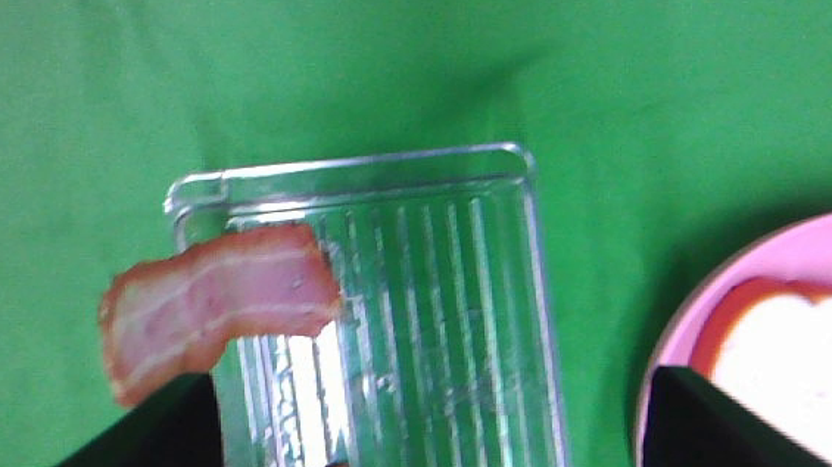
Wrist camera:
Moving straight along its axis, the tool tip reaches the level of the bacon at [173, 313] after 11.7 cm.
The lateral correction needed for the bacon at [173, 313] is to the left.
